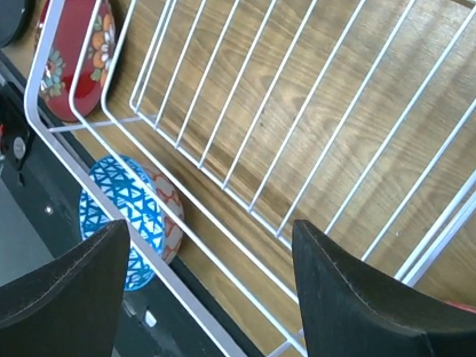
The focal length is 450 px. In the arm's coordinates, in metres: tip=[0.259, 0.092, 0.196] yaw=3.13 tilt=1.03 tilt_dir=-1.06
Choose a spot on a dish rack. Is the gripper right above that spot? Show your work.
Dish rack: pixel (153, 93)
Where the gripper would land: (397, 191)
Error right in the picture ≈ -0.234 m
Error up in the picture ≈ 0.084 m
Picture right, in the arm's axes = (cos(yaw), sin(yaw)) = (cos(3.13), sin(3.13)) = (-1.000, 0.012)
Picture up, in the arm's axes = (-sin(yaw), cos(yaw)) = (-0.012, -1.000)
Move = error right × picture right + error up × picture up = -0.234 × (-1.000, 0.012) + 0.084 × (-0.012, -1.000) = (0.233, -0.087) m
Goal = tip + move = (0.259, 0.092) + (0.233, -0.087) = (0.492, 0.005) m
Distance to move = √(0.233² + (-0.087)²) = 0.249 m
Lined up (within 0.02 m)? 0.249 ≥ 0.02, so no
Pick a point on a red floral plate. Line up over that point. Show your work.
Red floral plate: pixel (60, 68)
Where the gripper would land: (397, 191)
Error right in the picture ≈ -0.386 m
Error up in the picture ≈ 0.128 m
Picture right, in the arm's axes = (cos(yaw), sin(yaw)) = (cos(3.13), sin(3.13)) = (-1.000, 0.012)
Picture up, in the arm's axes = (-sin(yaw), cos(yaw)) = (-0.012, -1.000)
Move = error right × picture right + error up × picture up = -0.386 × (-1.000, 0.012) + 0.128 × (-0.012, -1.000) = (0.384, -0.133) m
Goal = tip + move = (0.259, 0.092) + (0.384, -0.133) = (0.643, -0.041) m
Distance to move = √(0.384² + (-0.133)²) = 0.406 m
Lined up to begin with (within 0.02 m)? 0.406 ≥ 0.02, so no
